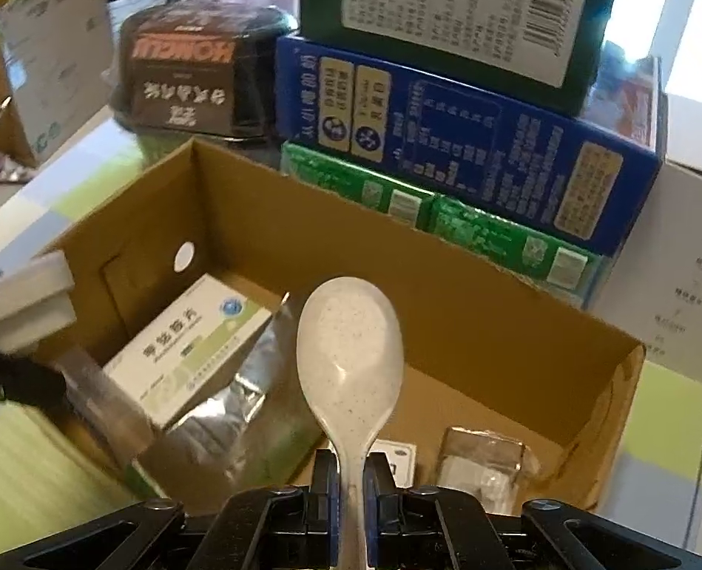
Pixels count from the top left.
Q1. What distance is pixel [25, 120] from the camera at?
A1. About 0.994 meters.

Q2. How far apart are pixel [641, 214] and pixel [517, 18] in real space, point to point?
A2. About 0.159 meters.

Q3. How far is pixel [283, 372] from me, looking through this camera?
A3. About 0.334 meters.

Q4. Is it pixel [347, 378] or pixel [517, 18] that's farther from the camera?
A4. Pixel [517, 18].

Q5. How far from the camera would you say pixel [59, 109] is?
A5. About 1.091 meters.

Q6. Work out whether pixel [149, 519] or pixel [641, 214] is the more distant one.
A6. Pixel [641, 214].

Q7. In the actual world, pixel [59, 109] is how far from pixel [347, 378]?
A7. About 1.244 meters.

